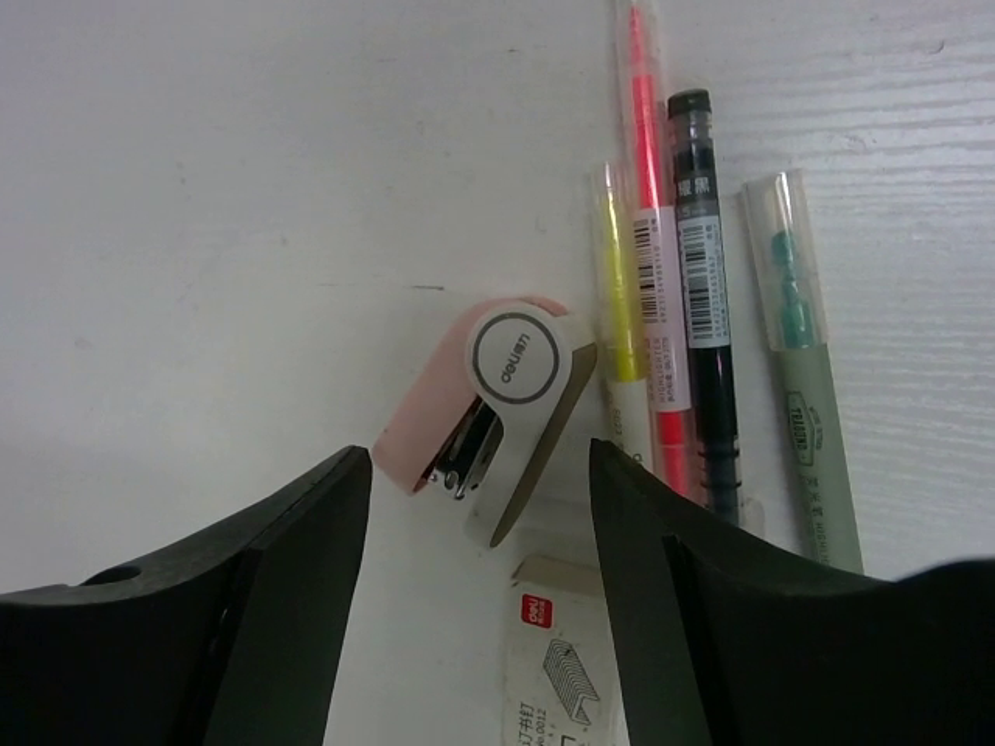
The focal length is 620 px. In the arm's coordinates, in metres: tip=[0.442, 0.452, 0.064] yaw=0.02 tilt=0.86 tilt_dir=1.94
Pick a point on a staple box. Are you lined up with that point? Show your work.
Staple box: pixel (557, 670)
Spot straight below the gripper: (483, 454)
Offset right in the image ≈ 0.016 m
Offset up in the image ≈ -0.059 m
Image right, in the arm's axes = (cos(yaw), sin(yaw)) = (cos(0.02), sin(0.02)) = (1.000, 0.020)
Image up, in the arm's axes = (-sin(yaw), cos(yaw)) = (-0.020, 1.000)
Move = offset right × image right + offset up × image up = 0.016 × (1.000, 0.020) + (-0.059) × (-0.020, 1.000) = (0.017, -0.059) m
New position = tip + move = (0.442, 0.452) + (0.017, -0.059) = (0.459, 0.393) m
Distance to move = √(0.017² + (-0.059)²) = 0.061 m
Lined up (within 0.02 m)? 0.061 ≥ 0.02, so no
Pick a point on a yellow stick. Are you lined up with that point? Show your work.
Yellow stick: pixel (619, 296)
Spot straight below the gripper: (483, 454)
Offset right in the image ≈ 0.032 m
Offset up in the image ≈ 0.038 m
Image right, in the arm's axes = (cos(yaw), sin(yaw)) = (cos(0.02), sin(0.02)) = (1.000, 0.020)
Image up, in the arm's axes = (-sin(yaw), cos(yaw)) = (-0.020, 1.000)
Move = offset right × image right + offset up × image up = 0.032 × (1.000, 0.020) + 0.038 × (-0.020, 1.000) = (0.031, 0.039) m
New position = tip + move = (0.442, 0.452) + (0.031, 0.039) = (0.473, 0.491) m
Distance to move = √(0.031² + 0.039²) = 0.050 m
Lined up (within 0.02 m)? 0.050 ≥ 0.02, so no
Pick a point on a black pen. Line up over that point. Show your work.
Black pen: pixel (705, 311)
Spot straight below the gripper: (483, 454)
Offset right in the image ≈ 0.052 m
Offset up in the image ≈ 0.034 m
Image right, in the arm's axes = (cos(yaw), sin(yaw)) = (cos(0.02), sin(0.02)) = (1.000, 0.020)
Image up, in the arm's axes = (-sin(yaw), cos(yaw)) = (-0.020, 1.000)
Move = offset right × image right + offset up × image up = 0.052 × (1.000, 0.020) + 0.034 × (-0.020, 1.000) = (0.051, 0.035) m
New position = tip + move = (0.442, 0.452) + (0.051, 0.035) = (0.493, 0.487) m
Distance to move = √(0.051² + 0.035²) = 0.062 m
Lined up before the move (within 0.02 m)? 0.062 ≥ 0.02, so no
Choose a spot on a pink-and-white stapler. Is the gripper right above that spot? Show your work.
Pink-and-white stapler: pixel (495, 407)
Spot straight below the gripper: (483, 454)
Offset right in the image ≈ 0.006 m
Offset up in the image ≈ 0.013 m
Image right, in the arm's axes = (cos(yaw), sin(yaw)) = (cos(0.02), sin(0.02)) = (1.000, 0.020)
Image up, in the arm's axes = (-sin(yaw), cos(yaw)) = (-0.020, 1.000)
Move = offset right × image right + offset up × image up = 0.006 × (1.000, 0.020) + 0.013 × (-0.020, 1.000) = (0.006, 0.013) m
New position = tip + move = (0.442, 0.452) + (0.006, 0.013) = (0.448, 0.465) m
Distance to move = √(0.006² + 0.013²) = 0.014 m
Lined up (within 0.02 m)? 0.014 < 0.02, so yes
